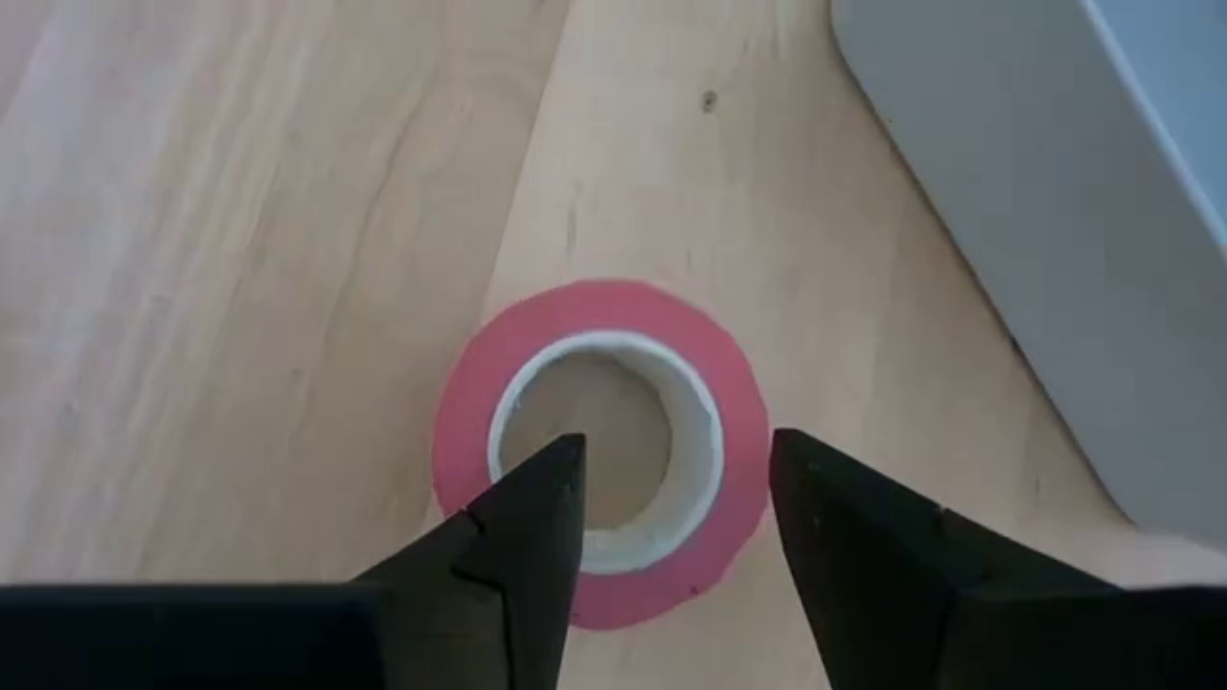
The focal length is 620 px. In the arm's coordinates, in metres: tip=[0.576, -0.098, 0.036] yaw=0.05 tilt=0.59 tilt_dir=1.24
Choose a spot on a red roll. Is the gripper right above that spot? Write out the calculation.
Red roll: pixel (658, 558)
Spot straight below the gripper: (641, 454)
Error right in the picture ≈ -0.003 m
Error up in the picture ≈ -0.018 m
Picture right, in the arm's axes = (cos(yaw), sin(yaw)) = (cos(0.05), sin(0.05)) = (0.999, 0.050)
Picture up, in the arm's axes = (-sin(yaw), cos(yaw)) = (-0.050, 0.999)
Move = error right × picture right + error up × picture up = -0.003 × (0.999, 0.050) + (-0.018) × (-0.050, 0.999) = (-0.002, -0.018) m
Goal = tip + move = (0.576, -0.098) + (-0.002, -0.018) = (0.574, -0.116) m
Length of the move = √((-0.002)² + (-0.018)²) = 0.018 m
Lined up (within 0.02 m)? 0.018 < 0.02, so yes
